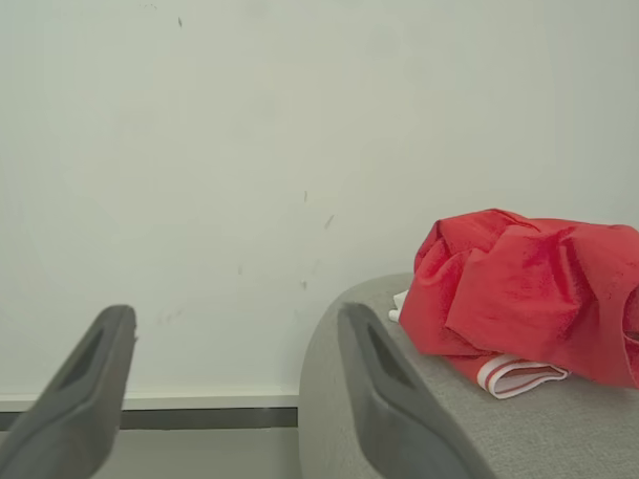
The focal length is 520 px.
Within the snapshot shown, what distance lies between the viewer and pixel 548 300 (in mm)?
357

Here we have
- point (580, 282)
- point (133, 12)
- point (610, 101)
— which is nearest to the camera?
point (580, 282)

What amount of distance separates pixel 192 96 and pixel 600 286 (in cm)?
48.0

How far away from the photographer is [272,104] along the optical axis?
639 millimetres

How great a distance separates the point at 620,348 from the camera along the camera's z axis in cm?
32.2

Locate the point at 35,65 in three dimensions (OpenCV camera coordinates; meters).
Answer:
(-0.333, -0.207, 0.593)

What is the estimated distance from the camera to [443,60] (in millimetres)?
646

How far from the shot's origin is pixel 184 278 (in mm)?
695

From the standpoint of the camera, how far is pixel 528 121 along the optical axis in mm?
680

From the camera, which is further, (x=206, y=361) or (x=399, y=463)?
(x=206, y=361)

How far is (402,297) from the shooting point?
1.576 ft

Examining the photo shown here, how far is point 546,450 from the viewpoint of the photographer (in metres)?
0.313

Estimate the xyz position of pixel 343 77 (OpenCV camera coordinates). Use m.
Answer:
(0.027, -0.191, 0.640)

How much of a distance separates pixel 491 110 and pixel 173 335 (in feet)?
1.679

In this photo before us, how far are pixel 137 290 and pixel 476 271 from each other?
484 millimetres

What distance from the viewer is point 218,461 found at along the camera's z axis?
719 mm

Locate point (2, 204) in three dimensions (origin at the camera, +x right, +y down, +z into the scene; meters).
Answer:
(-0.413, -0.049, 0.636)

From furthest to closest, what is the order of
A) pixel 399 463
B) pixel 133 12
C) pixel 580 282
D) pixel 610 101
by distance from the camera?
pixel 610 101 → pixel 133 12 → pixel 580 282 → pixel 399 463

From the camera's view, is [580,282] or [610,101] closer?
[580,282]

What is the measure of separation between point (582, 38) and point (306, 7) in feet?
1.055

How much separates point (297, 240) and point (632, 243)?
0.415 meters

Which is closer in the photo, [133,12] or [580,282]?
[580,282]

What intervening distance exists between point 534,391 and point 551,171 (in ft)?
1.372
